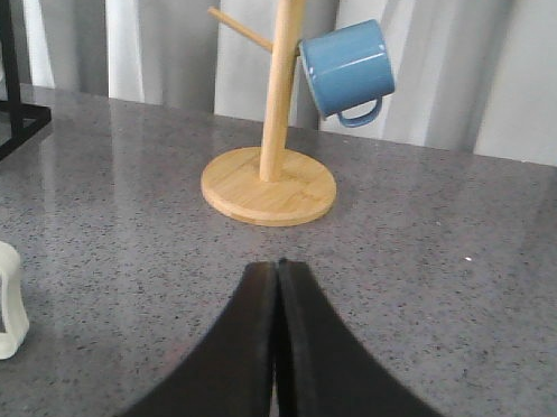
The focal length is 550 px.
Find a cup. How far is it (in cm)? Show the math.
Position in the image: (347, 66)
Opposite edges: (310, 89), (390, 65)
Apparent size = √((390 − 310)² + (89 − 65)²) = 84 px
Physical size ≈ 6.9 cm
Distance = focal length × physical size / apparent size = 550 × 6.9 / 84 = 45.2 cm
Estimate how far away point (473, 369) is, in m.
0.363
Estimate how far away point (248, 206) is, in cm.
48.3
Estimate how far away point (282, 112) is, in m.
0.489
